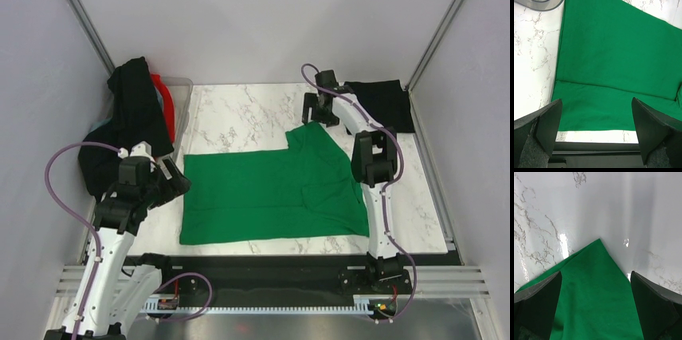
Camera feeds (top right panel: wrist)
In this picture, the green cloth at (623, 63) is left of the gripper or right?
right
With 0.3 metres more along my pointing direction, would I still be short of the green cloth at (623, 63)?
nope
